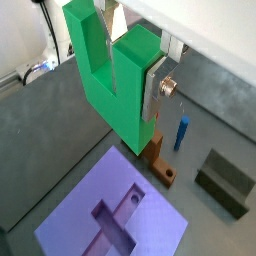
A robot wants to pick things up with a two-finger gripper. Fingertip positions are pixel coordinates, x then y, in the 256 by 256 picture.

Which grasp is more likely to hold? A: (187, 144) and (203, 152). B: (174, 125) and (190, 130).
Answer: B

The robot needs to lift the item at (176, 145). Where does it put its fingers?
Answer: [[175, 126], [189, 133]]

